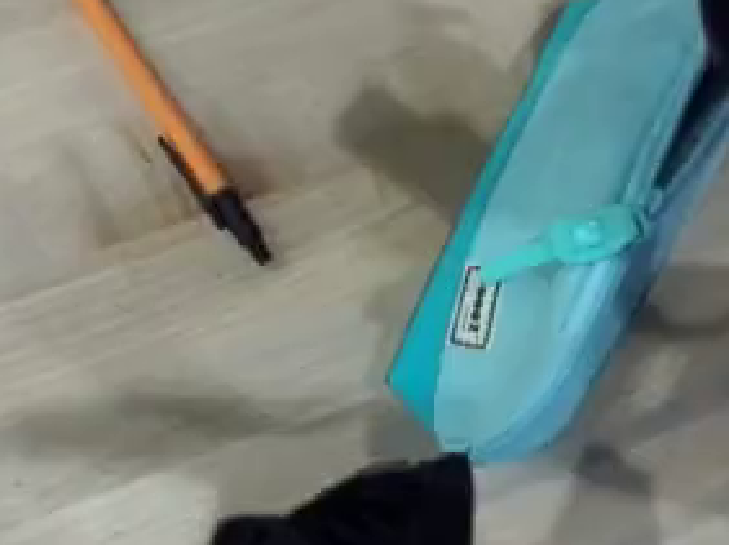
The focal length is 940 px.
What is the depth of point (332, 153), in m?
0.402
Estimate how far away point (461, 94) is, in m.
0.419
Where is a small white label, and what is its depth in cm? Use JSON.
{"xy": [476, 298], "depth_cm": 36.8}
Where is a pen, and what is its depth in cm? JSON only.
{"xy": [190, 156], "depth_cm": 37.9}
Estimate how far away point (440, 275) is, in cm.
38.8
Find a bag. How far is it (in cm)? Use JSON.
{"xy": [626, 120], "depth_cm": 34.5}
